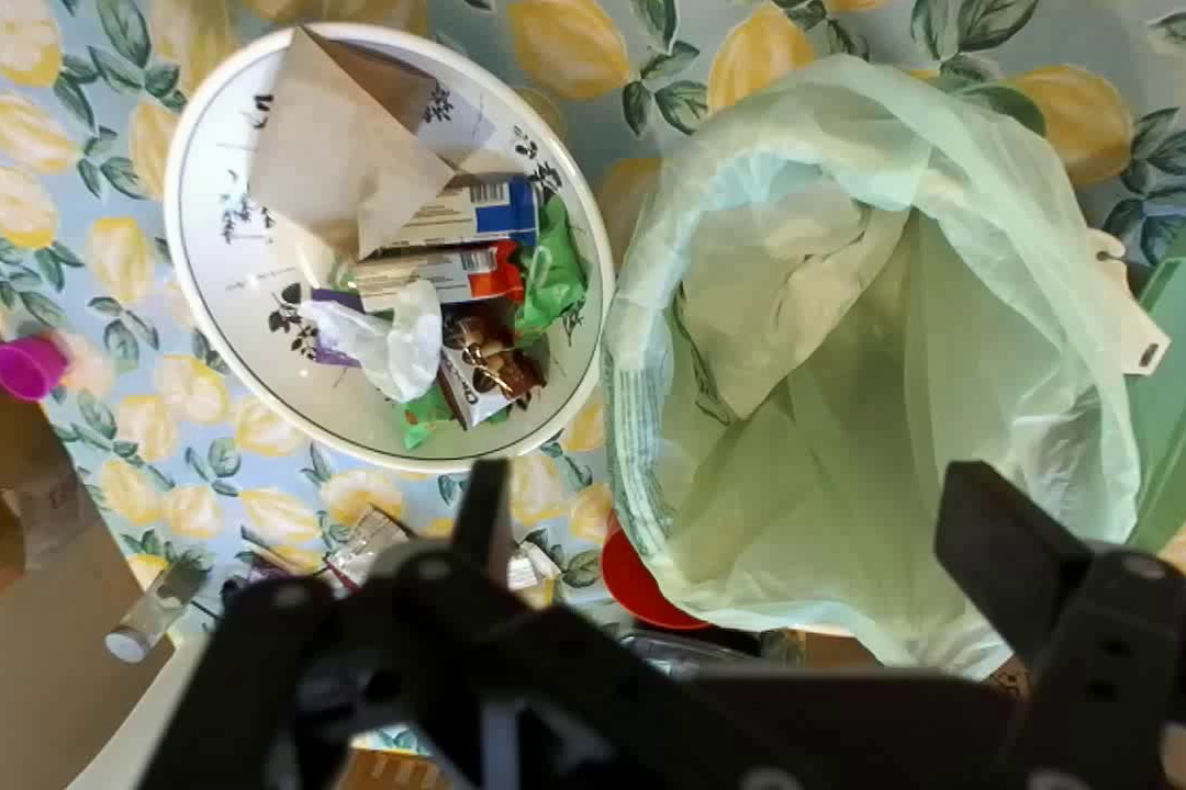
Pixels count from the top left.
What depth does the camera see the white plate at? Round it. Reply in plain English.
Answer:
Around 63cm.
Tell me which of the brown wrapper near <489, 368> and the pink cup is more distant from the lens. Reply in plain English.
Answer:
The pink cup is further.
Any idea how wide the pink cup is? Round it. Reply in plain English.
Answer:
I'd estimate 7cm.
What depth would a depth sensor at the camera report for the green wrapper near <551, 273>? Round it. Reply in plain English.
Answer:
Approximately 55cm.
